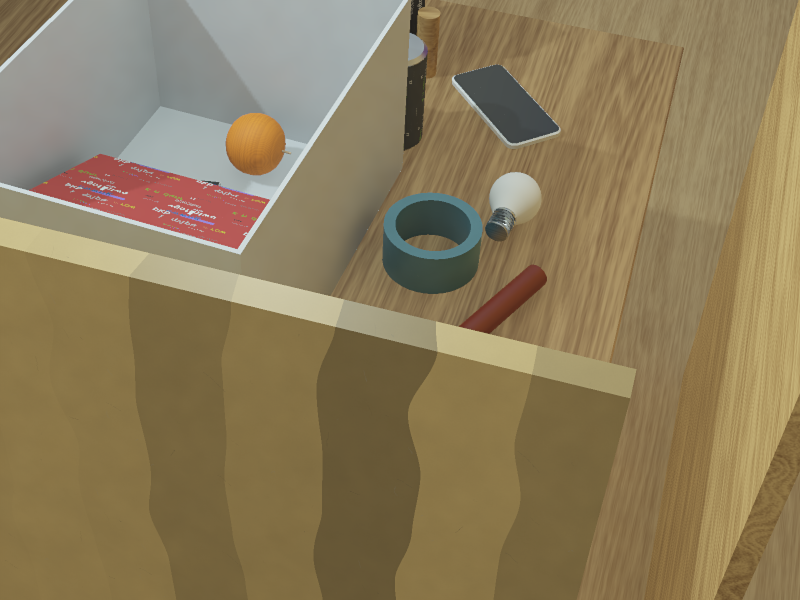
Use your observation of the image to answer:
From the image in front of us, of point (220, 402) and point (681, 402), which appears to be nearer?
point (220, 402)

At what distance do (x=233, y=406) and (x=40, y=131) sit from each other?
0.594 m

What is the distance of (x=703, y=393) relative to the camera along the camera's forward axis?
4.996 ft

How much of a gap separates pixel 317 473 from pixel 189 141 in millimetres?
742

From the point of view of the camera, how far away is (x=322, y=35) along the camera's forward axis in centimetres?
128.6

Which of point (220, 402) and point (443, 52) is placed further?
point (443, 52)

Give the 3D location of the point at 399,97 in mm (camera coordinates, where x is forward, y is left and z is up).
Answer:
(1283, 1, 209)

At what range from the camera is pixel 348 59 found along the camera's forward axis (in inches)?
51.01

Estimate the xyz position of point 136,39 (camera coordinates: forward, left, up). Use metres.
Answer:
(1.334, 0.283, 0.280)

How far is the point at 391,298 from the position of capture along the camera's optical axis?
1235mm

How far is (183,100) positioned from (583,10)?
1517 millimetres

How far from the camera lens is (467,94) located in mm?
1465

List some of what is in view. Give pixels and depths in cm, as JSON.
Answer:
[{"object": "bulb", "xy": [512, 204], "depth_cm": 127.7}, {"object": "phone", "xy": [506, 106], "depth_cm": 145.1}]

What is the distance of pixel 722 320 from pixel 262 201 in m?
0.602

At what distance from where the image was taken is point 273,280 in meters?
1.048

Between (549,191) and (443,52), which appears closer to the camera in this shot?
(549,191)

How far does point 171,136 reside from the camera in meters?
1.396

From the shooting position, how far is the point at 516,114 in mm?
1441
